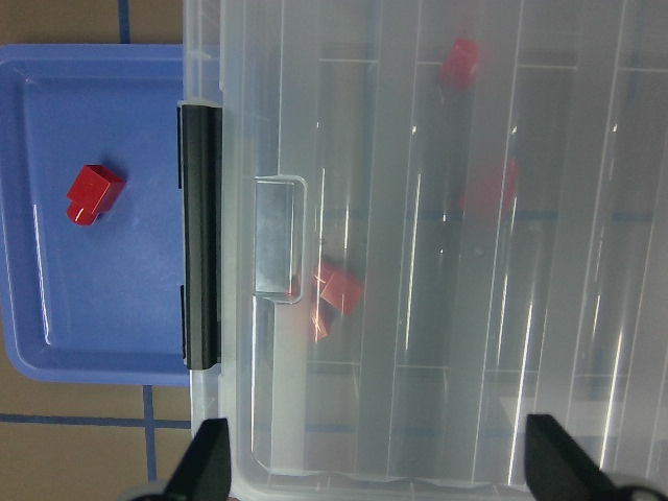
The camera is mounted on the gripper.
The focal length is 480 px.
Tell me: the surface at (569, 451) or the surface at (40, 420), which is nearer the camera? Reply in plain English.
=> It looks like the surface at (569, 451) is nearer.
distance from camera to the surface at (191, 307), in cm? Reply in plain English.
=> Depth: 31.2cm.
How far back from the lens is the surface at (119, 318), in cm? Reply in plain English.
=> The depth is 50.8cm.
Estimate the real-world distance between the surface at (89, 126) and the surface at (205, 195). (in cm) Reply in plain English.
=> It's about 25.0cm.
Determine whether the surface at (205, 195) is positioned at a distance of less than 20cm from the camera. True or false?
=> false
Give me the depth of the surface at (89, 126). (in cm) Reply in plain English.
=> It's about 47.4cm away.
